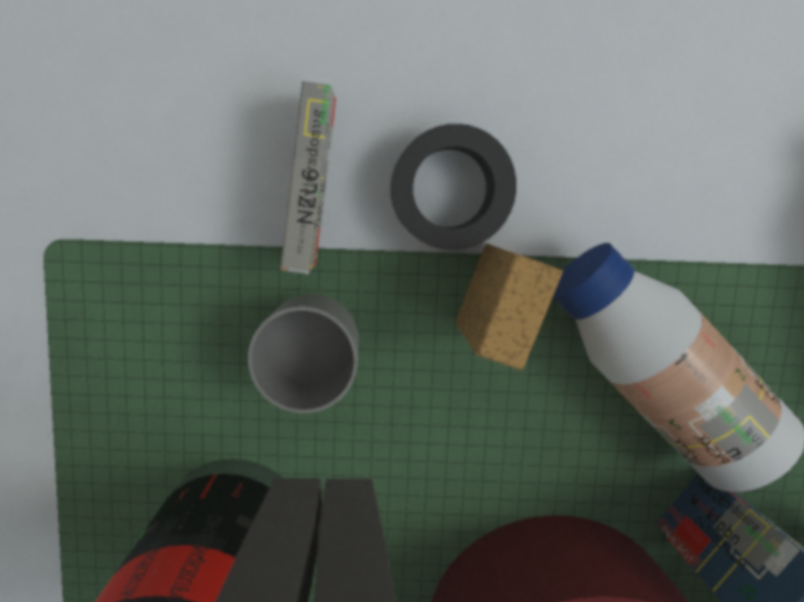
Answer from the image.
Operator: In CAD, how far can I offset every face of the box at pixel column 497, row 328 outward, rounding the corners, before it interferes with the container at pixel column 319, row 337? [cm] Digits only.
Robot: 4
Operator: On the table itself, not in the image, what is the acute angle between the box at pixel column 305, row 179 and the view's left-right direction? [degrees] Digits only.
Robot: 82
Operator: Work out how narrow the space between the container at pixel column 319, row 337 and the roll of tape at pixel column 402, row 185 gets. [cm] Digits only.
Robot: 4
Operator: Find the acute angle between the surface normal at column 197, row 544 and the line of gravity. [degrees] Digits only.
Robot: 90
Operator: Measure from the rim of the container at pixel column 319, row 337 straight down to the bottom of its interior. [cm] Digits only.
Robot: 3
